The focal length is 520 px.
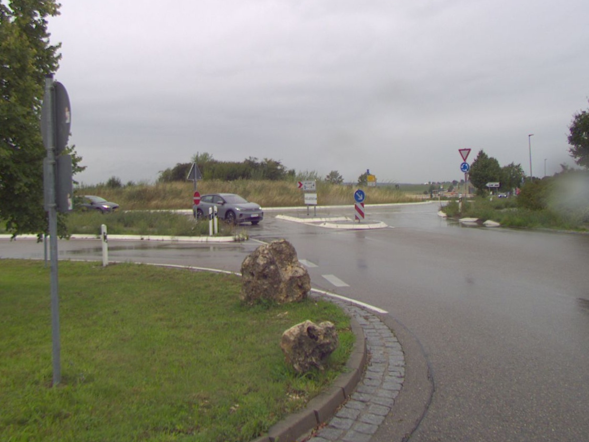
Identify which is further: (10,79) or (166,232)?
(166,232)

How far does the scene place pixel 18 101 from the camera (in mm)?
7845

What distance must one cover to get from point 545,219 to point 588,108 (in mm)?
8760

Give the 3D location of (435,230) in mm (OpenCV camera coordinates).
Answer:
(5486, 327, 21569)

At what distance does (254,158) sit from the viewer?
202 feet

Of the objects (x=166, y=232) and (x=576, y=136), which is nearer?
(x=166, y=232)

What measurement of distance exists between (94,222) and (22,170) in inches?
606

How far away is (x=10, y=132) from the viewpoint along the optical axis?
26.9ft

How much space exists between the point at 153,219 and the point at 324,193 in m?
21.7

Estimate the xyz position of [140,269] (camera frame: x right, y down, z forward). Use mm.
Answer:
(-3597, 1079, 11972)

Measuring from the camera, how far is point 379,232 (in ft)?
70.5

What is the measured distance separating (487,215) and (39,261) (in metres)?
20.9

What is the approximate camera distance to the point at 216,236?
2052 centimetres

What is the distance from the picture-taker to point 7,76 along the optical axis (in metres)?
7.70

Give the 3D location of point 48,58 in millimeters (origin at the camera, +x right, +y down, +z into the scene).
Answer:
(-4517, -2856, 9037)

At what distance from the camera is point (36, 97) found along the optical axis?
8.63 meters

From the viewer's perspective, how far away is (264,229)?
2387 cm

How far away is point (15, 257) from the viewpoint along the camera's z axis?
16336 mm

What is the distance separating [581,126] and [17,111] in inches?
1160

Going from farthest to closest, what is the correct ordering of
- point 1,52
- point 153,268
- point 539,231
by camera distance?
point 539,231, point 153,268, point 1,52

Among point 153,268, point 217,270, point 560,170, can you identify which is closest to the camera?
point 217,270

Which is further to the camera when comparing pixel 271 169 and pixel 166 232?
pixel 271 169

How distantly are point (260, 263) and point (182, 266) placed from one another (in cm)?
526
